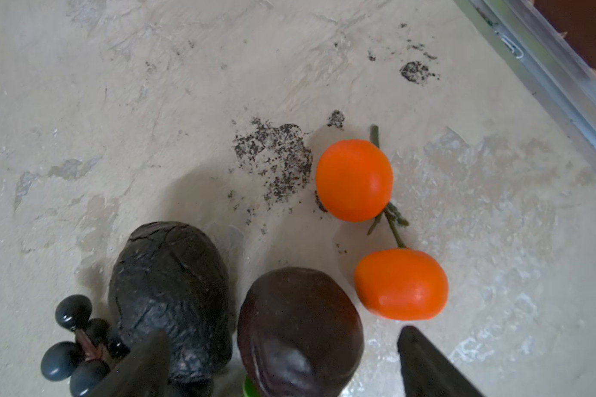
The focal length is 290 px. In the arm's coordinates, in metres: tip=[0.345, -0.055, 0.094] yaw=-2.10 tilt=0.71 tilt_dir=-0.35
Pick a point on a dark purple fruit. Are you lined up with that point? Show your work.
Dark purple fruit: at (298, 335)
Spot straight below the gripper: (292, 325)
Error right in the picture: about 0.003 m
Error up in the picture: about -0.003 m
Picture right, in the arm's axes = (cos(yaw), sin(yaw)) = (cos(-2.10), sin(-2.10)) = (-0.505, -0.863)
Picture up, in the arm's axes = (-sin(yaw), cos(yaw)) = (0.863, -0.505)
Move = error right * picture right + error up * picture up = 0.003 * (-0.505, -0.863) + (-0.003) * (0.863, -0.505) = (-0.004, -0.001) m
New position = tip + move = (0.345, -0.055) + (-0.004, -0.001) = (0.341, -0.056) m
Length of the move = sqrt((-0.004)^2 + (-0.001)^2) = 0.004 m
Lined up (within 0.02 m)? 0.004 < 0.02, so yes
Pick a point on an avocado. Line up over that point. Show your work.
Avocado: at (173, 281)
Spot straight below the gripper: (292, 325)
Error right in the picture: about -0.055 m
Error up in the picture: about 0.015 m
Picture right, in the arm's axes = (cos(yaw), sin(yaw)) = (cos(-2.10), sin(-2.10)) = (-0.505, -0.863)
Picture up, in the arm's axes = (-sin(yaw), cos(yaw)) = (0.863, -0.505)
Move = error right * picture right + error up * picture up = -0.055 * (-0.505, -0.863) + 0.015 * (0.863, -0.505) = (0.041, 0.040) m
New position = tip + move = (0.345, -0.055) + (0.041, 0.040) = (0.386, -0.015) m
Length of the move = sqrt(0.041^2 + 0.040^2) = 0.057 m
Lined up before the move (within 0.02 m)? 0.057 >= 0.02, so no
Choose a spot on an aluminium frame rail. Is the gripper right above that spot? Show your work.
Aluminium frame rail: at (540, 43)
Spot straight below the gripper: (292, 325)
Error right in the picture: about 0.168 m
Error up in the picture: about 0.164 m
Picture right, in the arm's axes = (cos(yaw), sin(yaw)) = (cos(-2.10), sin(-2.10)) = (-0.505, -0.863)
Picture up, in the arm's axes = (-sin(yaw), cos(yaw)) = (0.863, -0.505)
Move = error right * picture right + error up * picture up = 0.168 * (-0.505, -0.863) + 0.164 * (0.863, -0.505) = (0.057, -0.228) m
New position = tip + move = (0.345, -0.055) + (0.057, -0.228) = (0.402, -0.283) m
Length of the move = sqrt(0.057^2 + (-0.228)^2) = 0.235 m
Lined up (within 0.02 m)? 0.235 >= 0.02, so no
